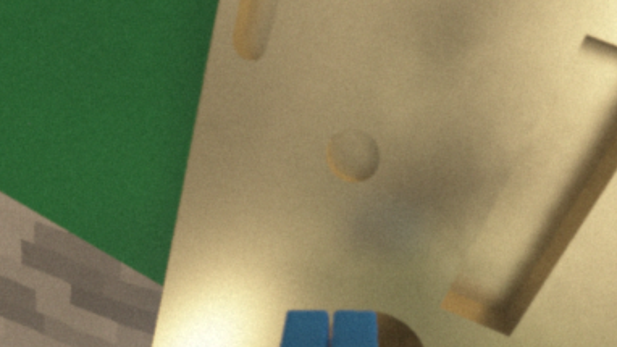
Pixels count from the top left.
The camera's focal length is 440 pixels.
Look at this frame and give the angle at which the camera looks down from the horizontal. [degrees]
64 degrees
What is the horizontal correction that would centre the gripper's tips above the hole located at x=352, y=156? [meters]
0.04 m
